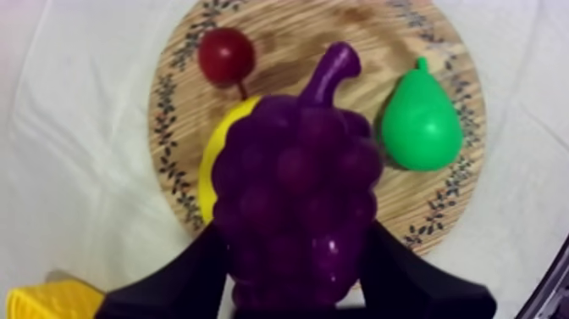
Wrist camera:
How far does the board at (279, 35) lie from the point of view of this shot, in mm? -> about 290 mm
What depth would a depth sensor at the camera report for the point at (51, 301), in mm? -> about 278 mm
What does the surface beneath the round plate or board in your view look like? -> A white, cloth-like surface
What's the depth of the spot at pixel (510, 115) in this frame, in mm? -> about 266 mm
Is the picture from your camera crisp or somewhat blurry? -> Somewhat blurry
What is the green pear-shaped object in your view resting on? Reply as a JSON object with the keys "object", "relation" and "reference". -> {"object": "green pear-shaped object", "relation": "on", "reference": "round wood-patterned plate or board"}
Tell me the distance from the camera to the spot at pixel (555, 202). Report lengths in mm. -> about 268 mm
